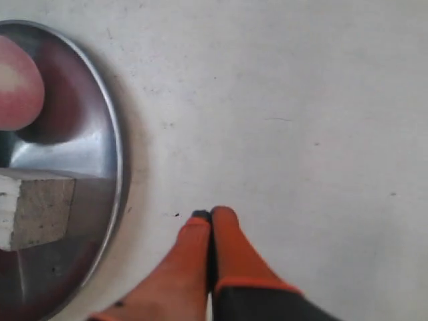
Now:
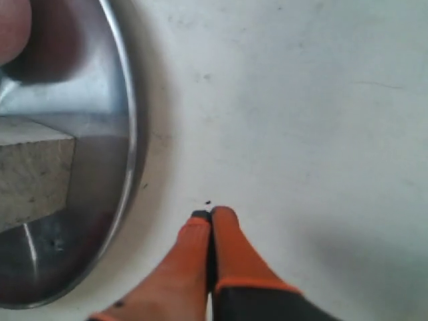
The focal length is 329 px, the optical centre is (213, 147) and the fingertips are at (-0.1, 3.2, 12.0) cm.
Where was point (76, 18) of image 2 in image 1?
[77, 95]
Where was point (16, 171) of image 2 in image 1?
[32, 202]
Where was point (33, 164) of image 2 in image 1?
[44, 198]
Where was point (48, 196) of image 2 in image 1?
[53, 225]
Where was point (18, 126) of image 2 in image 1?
[31, 173]
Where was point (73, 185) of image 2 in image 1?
[72, 218]
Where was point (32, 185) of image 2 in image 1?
[42, 214]
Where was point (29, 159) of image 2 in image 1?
[41, 193]
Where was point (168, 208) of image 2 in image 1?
[148, 225]
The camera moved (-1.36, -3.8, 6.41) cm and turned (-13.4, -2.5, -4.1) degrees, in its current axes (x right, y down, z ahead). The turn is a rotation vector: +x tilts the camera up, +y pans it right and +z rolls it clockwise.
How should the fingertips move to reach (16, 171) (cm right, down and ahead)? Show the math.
In image 1: (32, 202)
Lens distortion: small
Corrected for the turn = (32, 202) rotated by (13.4, 2.5, 4.1) degrees = (51, 112)
Shift in y = 112 - 171 = -59 px
Pixels from centre = 112 - 147 = -35 px
Depth = (focal length × move down - pixels from centre × move ahead) / shift = (329 × (-3.8) - (-35) × 6.41) / (-59) = (-1250.2 - (-224.35)) / (-59) = -1025.85 / (-59) = 17.4 cm
Right of the camera ≈ -10.2 cm
Down from the camera ≈ 1.3 cm
Offset = (right, down, depth) - fingertips = (-10.2, 1.3, 17.4) - (-0.1, 3.2, 12.0) = (-10.1, -1.9, 5.4) cm
Is that point where the fingertips would close? no
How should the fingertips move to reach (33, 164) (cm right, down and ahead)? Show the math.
In image 1: (44, 198)
Lens distortion: small
Corrected for the turn = (44, 198) rotated by (13.4, 2.5, 4.1) degrees = (62, 109)
Shift in y = 109 - 164 = -55 px
Pixels from centre = 109 - 147 = -38 px
Depth = (focal length × move down - pixels from centre × move ahead) / shift = (329 × (-3.8) - (-38) × 6.41) / (-55) = (-1250.2 - (-243.58)) / (-55) = -1006.62 / (-55) = 18.3 cm
Right of the camera ≈ -9.8 cm
Down from the camera ≈ 1.0 cm
Offset = (right, down, depth) - fingertips = (-9.8, 1.0, 18.3) - (-0.1, 3.2, 12.0) = (-9.7, -2.2, 6.3) cm
Is that point where the fingertips would close? no
